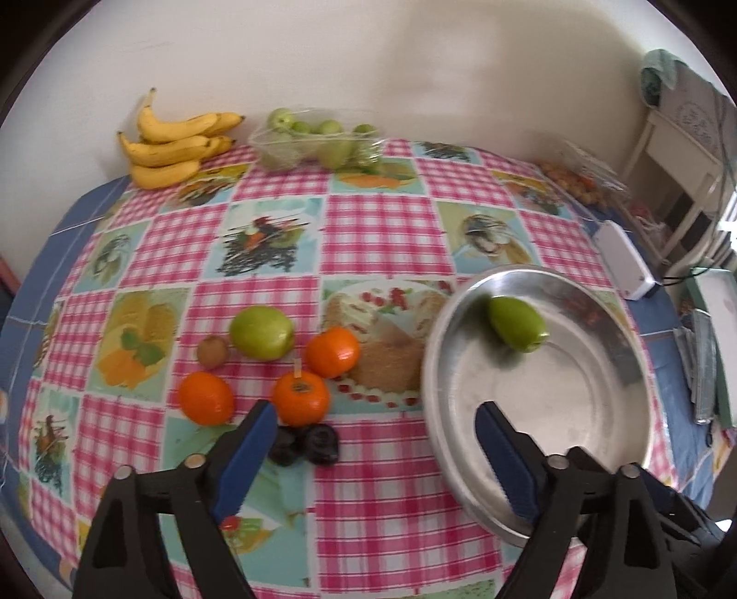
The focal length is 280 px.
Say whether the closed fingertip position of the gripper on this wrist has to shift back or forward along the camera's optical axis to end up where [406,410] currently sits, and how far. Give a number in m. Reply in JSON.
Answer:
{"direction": "forward", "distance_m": 0.058}

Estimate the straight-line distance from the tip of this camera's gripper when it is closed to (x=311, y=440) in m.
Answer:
0.05

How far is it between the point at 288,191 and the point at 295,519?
331 millimetres

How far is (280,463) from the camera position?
0.15 meters

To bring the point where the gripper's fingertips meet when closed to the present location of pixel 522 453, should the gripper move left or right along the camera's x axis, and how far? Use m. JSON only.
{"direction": "right", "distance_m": 0.049}

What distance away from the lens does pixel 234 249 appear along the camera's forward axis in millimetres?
256

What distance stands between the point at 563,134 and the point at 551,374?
49.9cm

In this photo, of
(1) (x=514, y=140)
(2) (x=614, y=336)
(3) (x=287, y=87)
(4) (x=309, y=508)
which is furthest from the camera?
(1) (x=514, y=140)

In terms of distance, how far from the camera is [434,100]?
355 mm

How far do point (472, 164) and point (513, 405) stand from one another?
381 millimetres

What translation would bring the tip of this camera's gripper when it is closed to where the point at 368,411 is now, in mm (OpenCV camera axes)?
(-3, 24, 56)

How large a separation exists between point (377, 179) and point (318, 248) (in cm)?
14.2

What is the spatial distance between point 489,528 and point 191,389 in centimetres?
19.8

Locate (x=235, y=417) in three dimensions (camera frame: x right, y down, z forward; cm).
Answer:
(-9.8, 6.6, 17.6)

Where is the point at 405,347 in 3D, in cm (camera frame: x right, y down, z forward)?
(2.4, 1.7, 21.4)

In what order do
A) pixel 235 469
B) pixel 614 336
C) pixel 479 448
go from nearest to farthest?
pixel 235 469 → pixel 479 448 → pixel 614 336

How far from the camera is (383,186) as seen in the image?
1.045 ft

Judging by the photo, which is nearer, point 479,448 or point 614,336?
point 479,448

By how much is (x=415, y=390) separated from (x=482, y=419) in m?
0.09

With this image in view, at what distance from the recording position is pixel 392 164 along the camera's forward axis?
14.18 inches

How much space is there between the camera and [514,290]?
8.98 inches

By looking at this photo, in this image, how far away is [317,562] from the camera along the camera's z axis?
129mm

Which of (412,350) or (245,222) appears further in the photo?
(245,222)

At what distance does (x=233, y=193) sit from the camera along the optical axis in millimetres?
304

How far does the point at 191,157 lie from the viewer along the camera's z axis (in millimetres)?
307

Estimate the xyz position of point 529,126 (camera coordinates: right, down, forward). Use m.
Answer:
(0.292, -0.371, 0.372)

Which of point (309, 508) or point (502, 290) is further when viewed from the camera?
point (502, 290)
